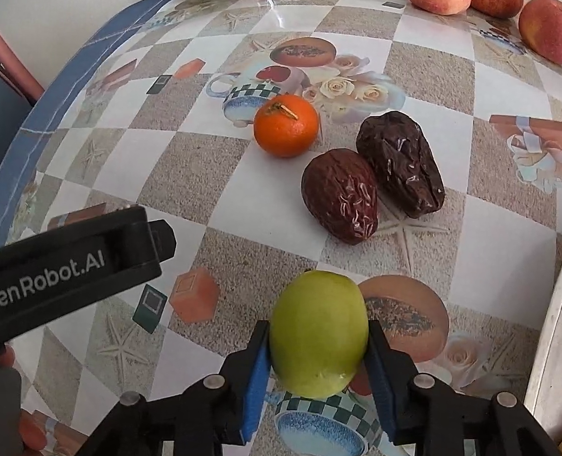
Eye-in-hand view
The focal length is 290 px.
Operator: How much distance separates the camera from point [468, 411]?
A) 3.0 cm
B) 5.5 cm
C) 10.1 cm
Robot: B
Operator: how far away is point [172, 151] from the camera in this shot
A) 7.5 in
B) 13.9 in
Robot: A
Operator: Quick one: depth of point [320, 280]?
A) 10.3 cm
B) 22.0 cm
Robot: A
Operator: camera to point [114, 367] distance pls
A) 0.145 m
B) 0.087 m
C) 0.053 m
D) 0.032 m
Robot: A
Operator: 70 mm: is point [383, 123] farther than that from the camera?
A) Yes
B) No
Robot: A
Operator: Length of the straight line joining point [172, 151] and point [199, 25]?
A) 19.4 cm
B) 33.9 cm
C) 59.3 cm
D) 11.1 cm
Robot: A
